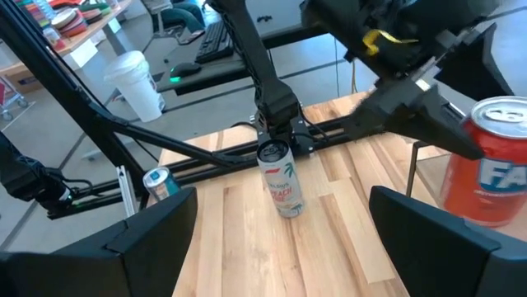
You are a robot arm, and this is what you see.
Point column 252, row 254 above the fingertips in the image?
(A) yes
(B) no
(B) no
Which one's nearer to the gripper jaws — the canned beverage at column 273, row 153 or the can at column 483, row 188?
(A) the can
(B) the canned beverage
(A) the can
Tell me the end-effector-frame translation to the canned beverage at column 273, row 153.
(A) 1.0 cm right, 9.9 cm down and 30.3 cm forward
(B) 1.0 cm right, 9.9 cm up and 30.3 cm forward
(A) 1.0 cm right, 9.9 cm down and 30.3 cm forward
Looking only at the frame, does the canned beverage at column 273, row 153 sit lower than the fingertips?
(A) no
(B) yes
(A) no
